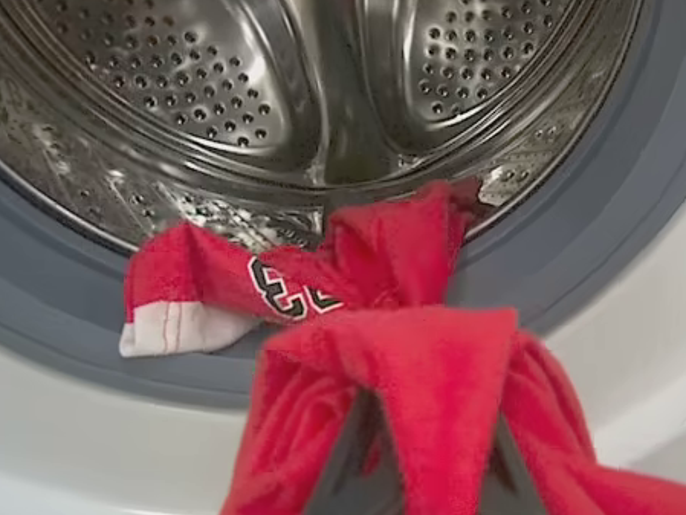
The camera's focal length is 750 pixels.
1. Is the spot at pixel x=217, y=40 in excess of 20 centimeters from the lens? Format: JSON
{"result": true}
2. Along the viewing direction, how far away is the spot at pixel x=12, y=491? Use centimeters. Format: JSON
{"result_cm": 34.1}
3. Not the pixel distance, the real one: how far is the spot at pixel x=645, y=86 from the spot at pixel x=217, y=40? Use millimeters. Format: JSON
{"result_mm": 421}
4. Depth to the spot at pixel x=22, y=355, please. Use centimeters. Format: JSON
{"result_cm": 30.8}
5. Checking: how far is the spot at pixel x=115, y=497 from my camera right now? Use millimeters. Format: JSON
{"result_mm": 352}
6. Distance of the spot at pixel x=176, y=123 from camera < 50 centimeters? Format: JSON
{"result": false}
